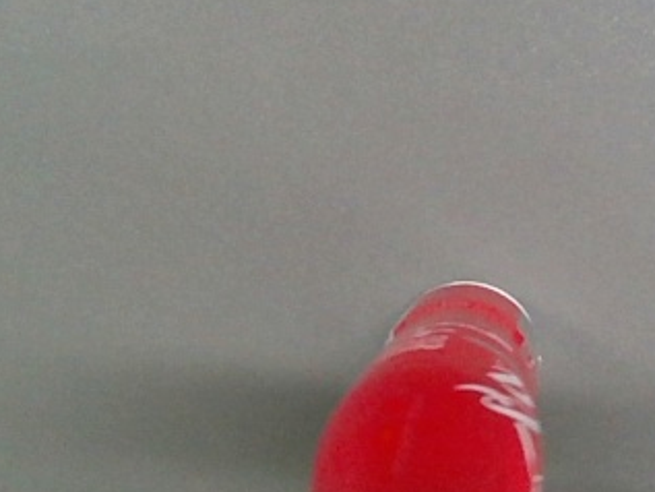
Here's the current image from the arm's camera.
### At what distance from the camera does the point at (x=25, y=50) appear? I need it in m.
0.307 metres

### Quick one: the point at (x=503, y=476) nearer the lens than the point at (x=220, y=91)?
Yes

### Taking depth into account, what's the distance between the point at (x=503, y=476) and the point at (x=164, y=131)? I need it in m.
0.194 metres

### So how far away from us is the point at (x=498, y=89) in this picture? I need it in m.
0.268 metres

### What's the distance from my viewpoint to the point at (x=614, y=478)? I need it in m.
0.275 metres

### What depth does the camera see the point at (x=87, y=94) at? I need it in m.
0.304 metres

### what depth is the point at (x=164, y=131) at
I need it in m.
0.299 metres

